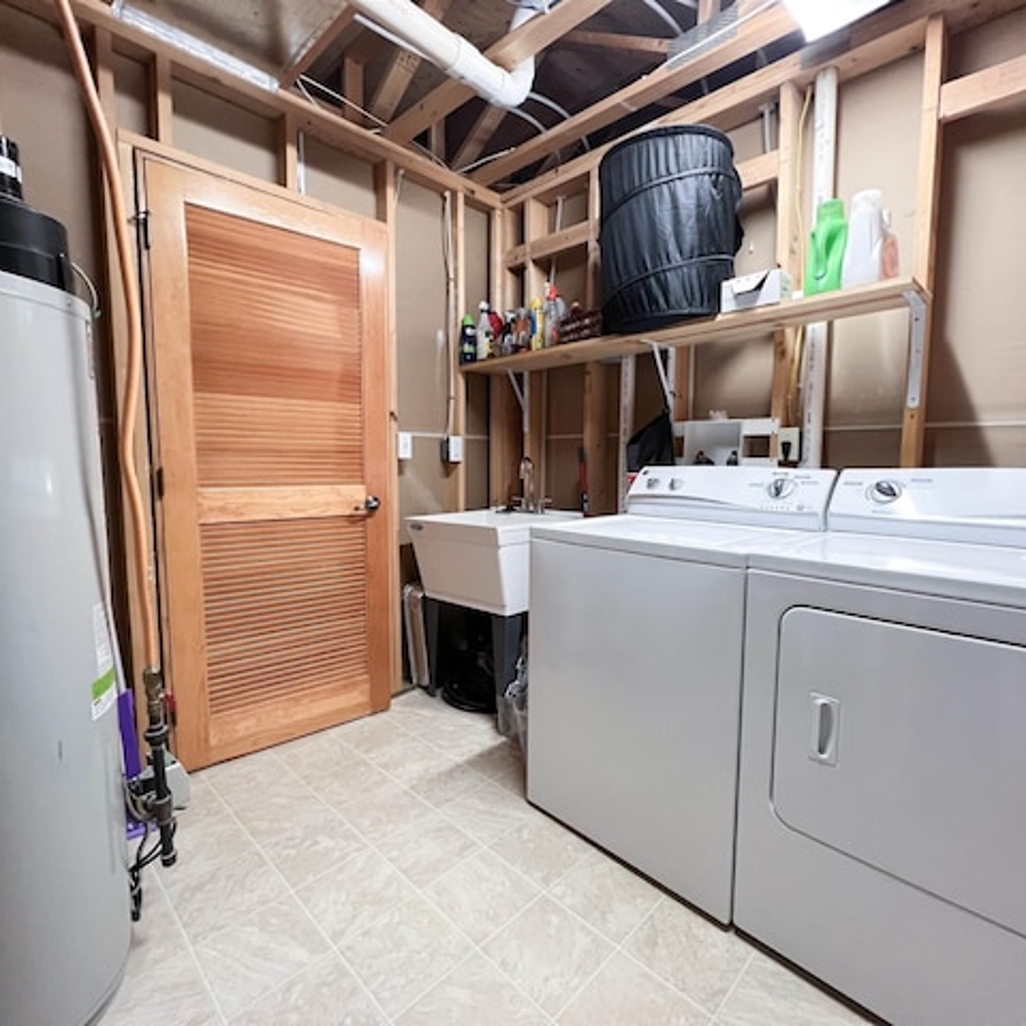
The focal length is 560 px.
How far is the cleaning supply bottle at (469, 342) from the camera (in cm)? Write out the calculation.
Endpoints: (467, 314), (467, 363)
Real size ≈ 25.3 cm
Size in the image = 363 - 314 = 49 px
Depth = focal length × real size / size in the image = 560 × 25.3 / 49 = 289.1 cm
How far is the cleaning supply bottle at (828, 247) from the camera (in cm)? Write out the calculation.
Endpoints: (834, 198), (821, 293)
Real size ≈ 29.1 cm
Size in the image = √((834 - 821)² + (293 - 198)²) = 96 px
Depth = focal length × real size / size in the image = 560 × 29.1 / 96 = 169.8 cm
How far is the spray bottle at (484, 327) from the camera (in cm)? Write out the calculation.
Endpoints: (484, 300), (484, 359)
Real size ≈ 30.2 cm
Size in the image = 359 - 300 = 59 px
Depth = focal length × real size / size in the image = 560 × 30.2 / 59 = 286.6 cm
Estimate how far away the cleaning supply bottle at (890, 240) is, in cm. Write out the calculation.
Endpoints: (888, 210), (887, 279)
Real size ≈ 20.1 cm
Size in the image = √((888 - 887)² + (279 - 210)²) = 69 px
Depth = focal length × real size / size in the image = 560 × 20.1 / 69 = 163.1 cm
